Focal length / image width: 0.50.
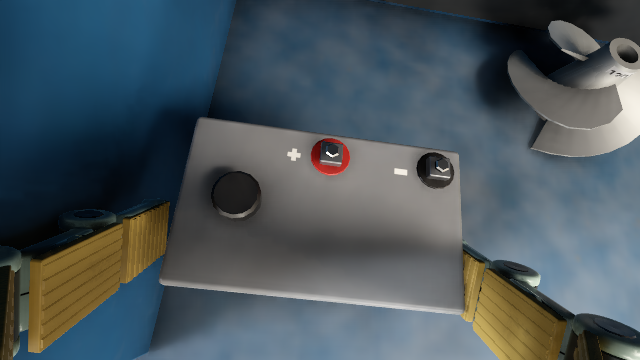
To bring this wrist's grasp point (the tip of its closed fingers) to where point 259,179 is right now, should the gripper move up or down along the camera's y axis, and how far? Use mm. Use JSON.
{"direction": "up", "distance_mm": 40}

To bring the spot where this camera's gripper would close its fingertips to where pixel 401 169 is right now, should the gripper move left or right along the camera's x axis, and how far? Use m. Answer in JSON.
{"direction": "right", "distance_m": 0.054}

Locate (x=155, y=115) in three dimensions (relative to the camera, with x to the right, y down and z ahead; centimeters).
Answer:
(-11.1, -4.3, 22.1)

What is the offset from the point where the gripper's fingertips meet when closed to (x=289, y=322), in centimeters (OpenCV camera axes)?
(-1.8, 8.5, 9.1)

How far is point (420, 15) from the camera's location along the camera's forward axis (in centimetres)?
41.2

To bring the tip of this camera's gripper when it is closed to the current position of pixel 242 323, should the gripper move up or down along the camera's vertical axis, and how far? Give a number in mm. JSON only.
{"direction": "down", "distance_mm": 84}

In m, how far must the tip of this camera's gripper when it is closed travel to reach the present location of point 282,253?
0.035

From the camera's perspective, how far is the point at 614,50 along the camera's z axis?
0.308 metres

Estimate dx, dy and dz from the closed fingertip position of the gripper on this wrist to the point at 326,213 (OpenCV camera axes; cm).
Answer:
(1.2, -2.2, -2.4)

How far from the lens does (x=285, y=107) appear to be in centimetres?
35.1

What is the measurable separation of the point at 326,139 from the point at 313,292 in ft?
0.266

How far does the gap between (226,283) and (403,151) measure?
0.117 metres

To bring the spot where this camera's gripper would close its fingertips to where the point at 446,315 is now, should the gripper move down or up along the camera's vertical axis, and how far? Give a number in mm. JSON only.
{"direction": "down", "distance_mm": 85}

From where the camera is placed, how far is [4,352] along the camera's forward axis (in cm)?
6.7

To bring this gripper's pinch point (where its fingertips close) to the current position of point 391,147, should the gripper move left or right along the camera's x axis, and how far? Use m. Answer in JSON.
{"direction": "right", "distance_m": 0.049}

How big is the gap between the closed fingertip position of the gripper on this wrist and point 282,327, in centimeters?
12.8

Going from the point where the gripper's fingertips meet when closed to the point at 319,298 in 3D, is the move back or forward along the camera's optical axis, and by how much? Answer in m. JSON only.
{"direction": "back", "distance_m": 0.037}

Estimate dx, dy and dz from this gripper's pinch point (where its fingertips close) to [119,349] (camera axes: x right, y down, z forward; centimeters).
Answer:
(-12.4, 7.2, 2.1)

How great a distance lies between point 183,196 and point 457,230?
0.474ft

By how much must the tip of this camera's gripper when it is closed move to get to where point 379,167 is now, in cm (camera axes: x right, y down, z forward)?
(4.1, -4.7, -1.3)
